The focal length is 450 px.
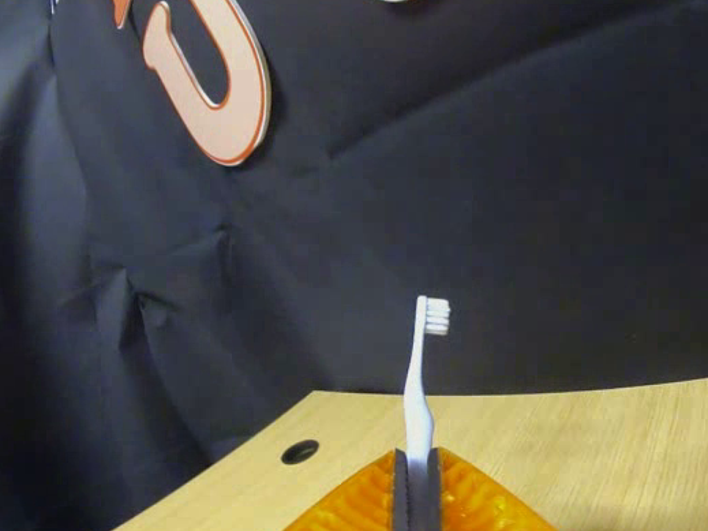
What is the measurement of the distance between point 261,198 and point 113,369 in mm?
447

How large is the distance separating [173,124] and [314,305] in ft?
1.064

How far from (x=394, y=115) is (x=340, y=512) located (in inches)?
11.15

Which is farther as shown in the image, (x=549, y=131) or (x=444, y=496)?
(x=549, y=131)

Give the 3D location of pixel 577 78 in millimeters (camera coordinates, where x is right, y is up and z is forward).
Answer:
(123, 122, 203)

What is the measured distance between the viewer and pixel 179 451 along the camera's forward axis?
1.949 feet

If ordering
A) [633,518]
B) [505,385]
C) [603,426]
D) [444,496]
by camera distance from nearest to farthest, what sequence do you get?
[444,496] → [633,518] → [603,426] → [505,385]

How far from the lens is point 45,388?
24.51 inches

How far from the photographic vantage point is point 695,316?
9.09 inches

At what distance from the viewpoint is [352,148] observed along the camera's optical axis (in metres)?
0.344

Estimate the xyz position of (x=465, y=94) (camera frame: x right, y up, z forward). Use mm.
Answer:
(69, 125, 254)

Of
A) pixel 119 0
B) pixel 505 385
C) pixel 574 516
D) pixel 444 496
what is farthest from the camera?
pixel 119 0

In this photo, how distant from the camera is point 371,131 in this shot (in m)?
0.322

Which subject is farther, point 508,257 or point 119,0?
point 119,0

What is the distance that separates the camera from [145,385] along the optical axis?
0.578 meters

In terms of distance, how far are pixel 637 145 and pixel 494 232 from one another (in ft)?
0.408

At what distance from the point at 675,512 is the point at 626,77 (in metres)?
0.273

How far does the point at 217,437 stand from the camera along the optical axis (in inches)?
21.22

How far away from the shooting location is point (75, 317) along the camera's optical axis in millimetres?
648

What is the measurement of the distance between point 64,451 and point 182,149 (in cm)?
66.2

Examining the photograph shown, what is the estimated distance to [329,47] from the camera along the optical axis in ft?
0.983

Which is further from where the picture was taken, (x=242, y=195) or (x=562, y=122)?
(x=242, y=195)

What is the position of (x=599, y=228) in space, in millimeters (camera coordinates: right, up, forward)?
(155, 27, 246)
